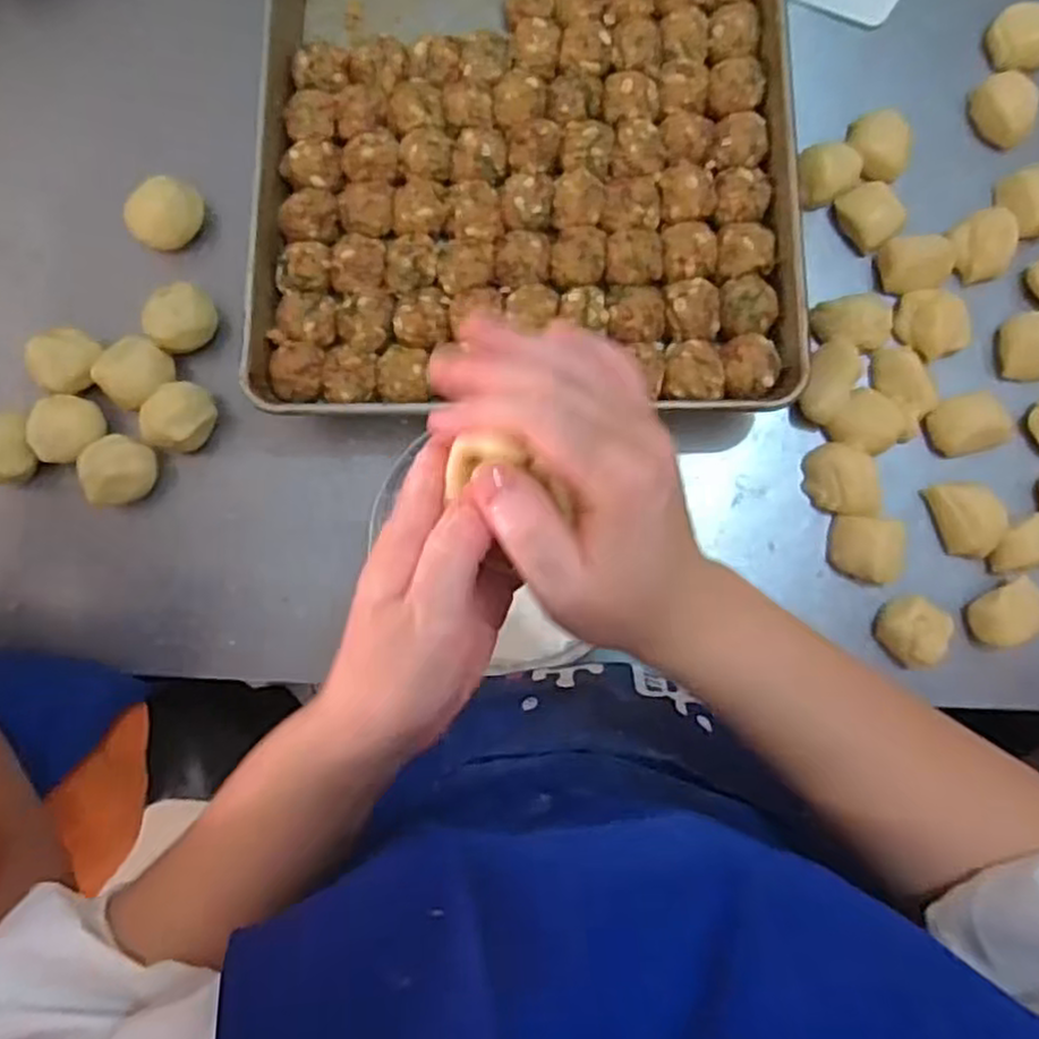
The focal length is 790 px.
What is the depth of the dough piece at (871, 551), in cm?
57.9
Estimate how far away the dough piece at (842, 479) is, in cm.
59.2
